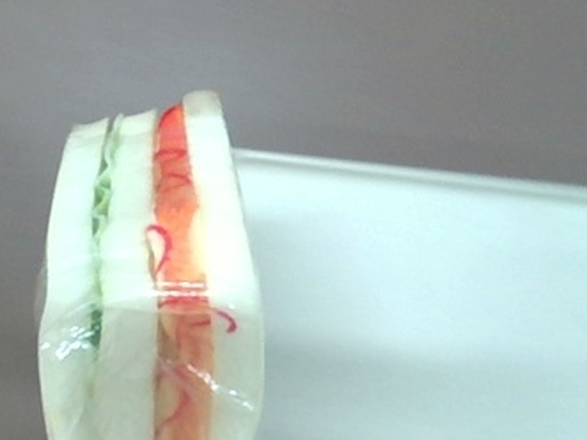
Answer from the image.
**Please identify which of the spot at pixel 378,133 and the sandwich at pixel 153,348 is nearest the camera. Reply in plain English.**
Comparing how far the spot at pixel 378,133 and the sandwich at pixel 153,348 are from the camera, the nearer is the sandwich at pixel 153,348.

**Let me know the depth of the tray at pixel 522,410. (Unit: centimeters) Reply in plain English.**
The camera is separated from the tray at pixel 522,410 by 39.3 centimeters.

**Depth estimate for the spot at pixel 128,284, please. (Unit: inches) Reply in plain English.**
From the viewpoint of this photo, the spot at pixel 128,284 is 5.1 inches away.

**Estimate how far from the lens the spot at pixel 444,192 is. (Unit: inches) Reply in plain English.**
Seen from the camera, the spot at pixel 444,192 lies at a depth of 15.3 inches.

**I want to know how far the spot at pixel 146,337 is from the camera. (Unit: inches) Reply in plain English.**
The z-distance from the camera to the spot at pixel 146,337 is 5.0 inches.

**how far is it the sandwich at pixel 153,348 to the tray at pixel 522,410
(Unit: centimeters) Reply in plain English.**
The 3D distance between the sandwich at pixel 153,348 and the tray at pixel 522,410 comes to 32.0 centimeters.

